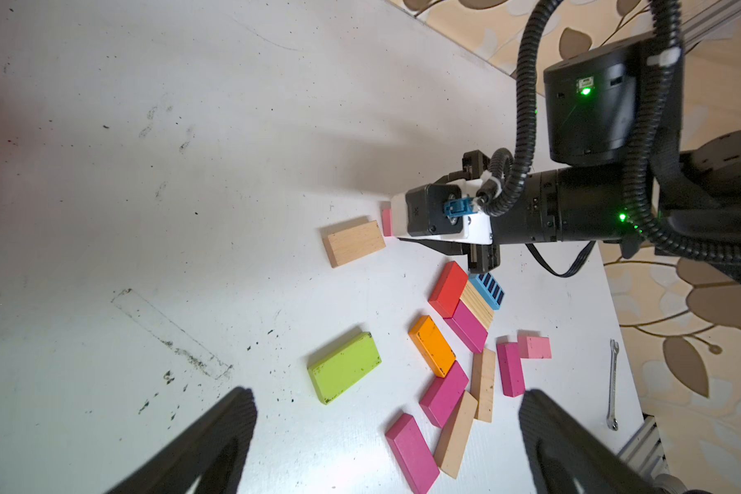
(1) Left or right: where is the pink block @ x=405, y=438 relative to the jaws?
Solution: right
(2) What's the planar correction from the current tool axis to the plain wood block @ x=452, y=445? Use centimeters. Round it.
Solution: 6 cm right and 21 cm down to line up with the plain wood block @ x=452, y=445.
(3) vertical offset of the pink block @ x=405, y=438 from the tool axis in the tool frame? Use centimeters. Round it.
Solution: Jog 18 cm down.
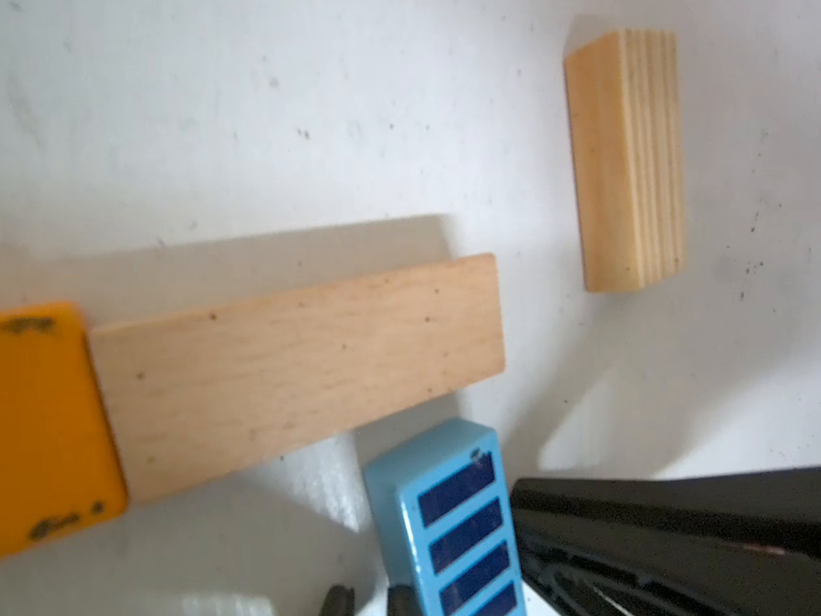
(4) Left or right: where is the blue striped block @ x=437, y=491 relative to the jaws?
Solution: right
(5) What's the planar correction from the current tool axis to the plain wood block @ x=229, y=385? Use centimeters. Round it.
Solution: 2 cm left and 5 cm up to line up with the plain wood block @ x=229, y=385.
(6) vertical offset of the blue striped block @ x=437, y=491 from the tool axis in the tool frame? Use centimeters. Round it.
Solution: Jog 3 cm up.
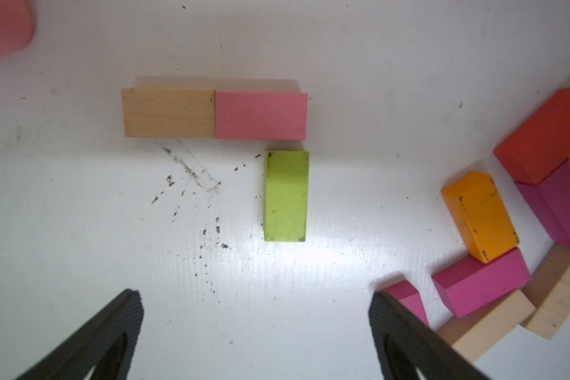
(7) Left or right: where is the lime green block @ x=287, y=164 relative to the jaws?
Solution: right
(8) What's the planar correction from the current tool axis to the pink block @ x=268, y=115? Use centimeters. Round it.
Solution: 1 cm right and 5 cm up to line up with the pink block @ x=268, y=115.
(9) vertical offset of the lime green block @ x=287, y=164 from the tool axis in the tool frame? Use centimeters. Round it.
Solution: Jog 2 cm up.
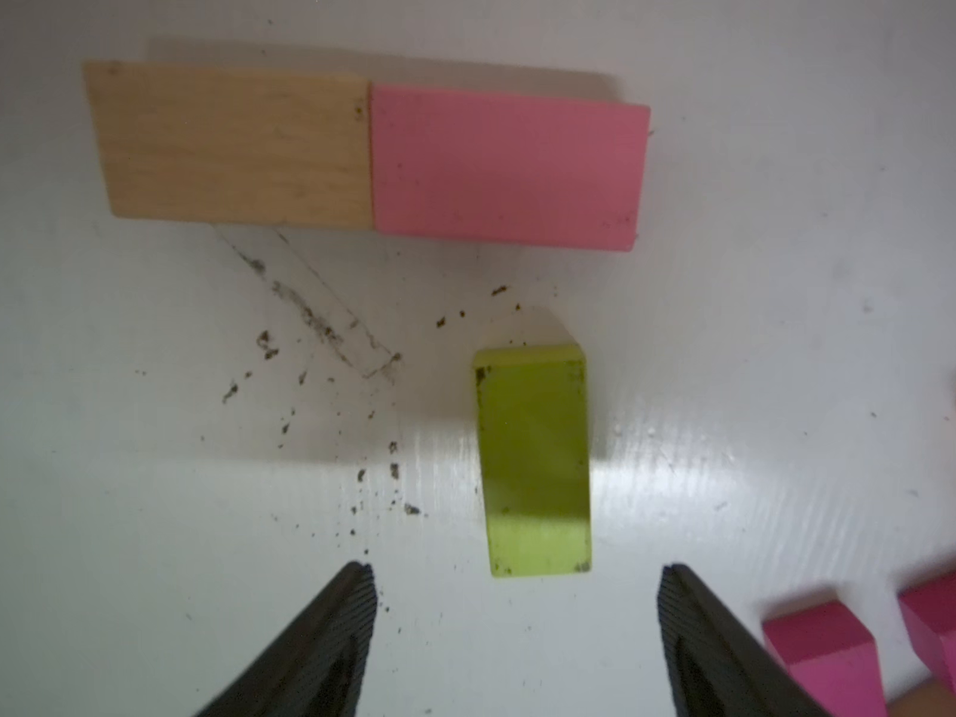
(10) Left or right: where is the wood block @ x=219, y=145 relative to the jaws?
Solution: left
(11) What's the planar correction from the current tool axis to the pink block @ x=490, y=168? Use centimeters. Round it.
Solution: 1 cm left and 8 cm up to line up with the pink block @ x=490, y=168.
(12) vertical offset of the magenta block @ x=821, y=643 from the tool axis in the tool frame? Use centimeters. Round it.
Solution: Jog 5 cm down.
